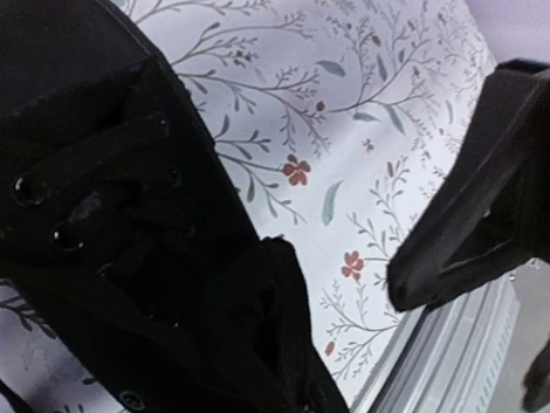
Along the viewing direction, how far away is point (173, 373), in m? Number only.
0.099
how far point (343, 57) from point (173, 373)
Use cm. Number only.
22.5
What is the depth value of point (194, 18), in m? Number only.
0.184
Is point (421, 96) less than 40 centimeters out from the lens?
yes
